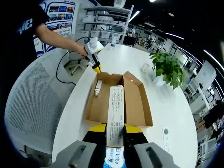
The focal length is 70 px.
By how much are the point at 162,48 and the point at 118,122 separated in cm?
608.1

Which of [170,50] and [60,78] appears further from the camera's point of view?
[170,50]

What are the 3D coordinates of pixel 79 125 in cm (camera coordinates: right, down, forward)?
(-15.9, 16.2, 28.1)

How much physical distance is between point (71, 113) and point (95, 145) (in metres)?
0.327

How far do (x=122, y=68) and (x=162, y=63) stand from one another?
1.196 feet

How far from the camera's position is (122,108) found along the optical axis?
0.120 metres

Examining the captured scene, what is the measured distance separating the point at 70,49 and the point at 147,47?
19.444ft

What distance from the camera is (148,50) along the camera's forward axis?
4425mm

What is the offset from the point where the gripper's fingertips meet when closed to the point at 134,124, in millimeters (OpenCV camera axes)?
(72, 86, 149)

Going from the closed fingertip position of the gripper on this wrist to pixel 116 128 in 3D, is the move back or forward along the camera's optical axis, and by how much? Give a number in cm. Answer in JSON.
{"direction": "back", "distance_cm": 2.5}

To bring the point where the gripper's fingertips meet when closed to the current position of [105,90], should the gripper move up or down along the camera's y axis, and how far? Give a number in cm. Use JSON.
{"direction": "up", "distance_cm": 5.5}

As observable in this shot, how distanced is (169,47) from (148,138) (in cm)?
694.7

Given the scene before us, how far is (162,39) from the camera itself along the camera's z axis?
4.274 metres

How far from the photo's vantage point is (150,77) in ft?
2.242

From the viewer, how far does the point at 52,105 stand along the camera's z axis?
26.4 centimetres

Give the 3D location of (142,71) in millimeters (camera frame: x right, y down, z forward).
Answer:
(294, -200, 733)

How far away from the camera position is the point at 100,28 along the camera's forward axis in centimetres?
245.6

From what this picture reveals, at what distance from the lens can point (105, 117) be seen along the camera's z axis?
0.334m

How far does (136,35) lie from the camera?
454.6cm

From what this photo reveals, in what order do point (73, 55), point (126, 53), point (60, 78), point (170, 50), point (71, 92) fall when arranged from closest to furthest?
point (60, 78) < point (71, 92) < point (126, 53) < point (73, 55) < point (170, 50)

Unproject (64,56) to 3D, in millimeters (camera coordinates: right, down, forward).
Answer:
(-1363, -914, 1524)

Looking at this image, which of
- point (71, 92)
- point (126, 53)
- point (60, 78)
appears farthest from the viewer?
point (126, 53)

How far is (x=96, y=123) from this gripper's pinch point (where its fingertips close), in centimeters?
15.3

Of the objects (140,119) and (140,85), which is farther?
(140,85)

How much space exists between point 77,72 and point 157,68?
5.642 ft

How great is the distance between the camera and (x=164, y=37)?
4057mm

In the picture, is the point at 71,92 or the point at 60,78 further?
the point at 71,92
